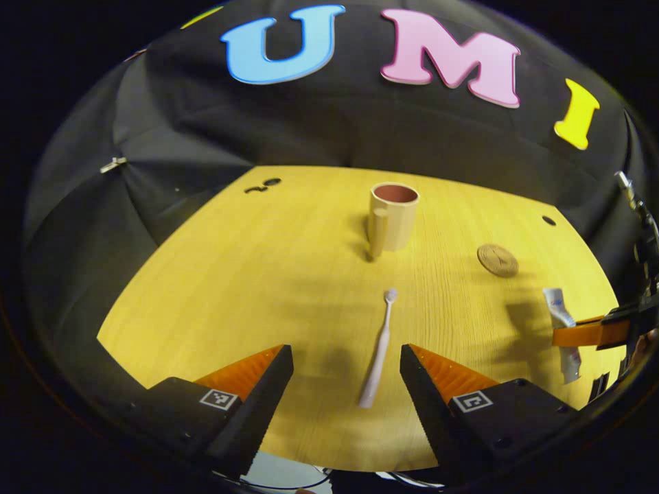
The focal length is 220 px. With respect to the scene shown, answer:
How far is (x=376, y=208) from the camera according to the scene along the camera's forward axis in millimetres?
315

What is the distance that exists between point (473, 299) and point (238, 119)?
73.5 cm

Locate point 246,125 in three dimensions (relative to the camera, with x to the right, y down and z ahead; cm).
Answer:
(-24.9, -40.0, 51.5)

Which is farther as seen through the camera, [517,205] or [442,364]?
[517,205]

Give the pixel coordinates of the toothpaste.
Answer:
[561,323]

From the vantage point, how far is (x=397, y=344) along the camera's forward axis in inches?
8.77

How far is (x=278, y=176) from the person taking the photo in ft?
2.00

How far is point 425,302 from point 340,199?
0.32 meters

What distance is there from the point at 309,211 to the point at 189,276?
275mm

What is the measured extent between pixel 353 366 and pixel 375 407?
60 mm

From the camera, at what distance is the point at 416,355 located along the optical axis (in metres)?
0.12

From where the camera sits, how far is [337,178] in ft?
1.88

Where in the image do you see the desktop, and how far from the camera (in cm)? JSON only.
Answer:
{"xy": [220, 288], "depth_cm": 30.1}

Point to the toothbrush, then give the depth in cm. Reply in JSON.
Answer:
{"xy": [380, 350], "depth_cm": 21.8}

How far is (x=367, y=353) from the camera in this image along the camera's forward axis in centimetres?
21.9

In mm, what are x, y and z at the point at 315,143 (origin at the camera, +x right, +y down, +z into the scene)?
(-45, -331, 553)

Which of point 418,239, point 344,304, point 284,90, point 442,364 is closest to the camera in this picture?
point 442,364

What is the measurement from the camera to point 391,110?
1.388ft

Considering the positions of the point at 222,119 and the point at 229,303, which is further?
the point at 222,119

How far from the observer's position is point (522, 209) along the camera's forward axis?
0.44 metres
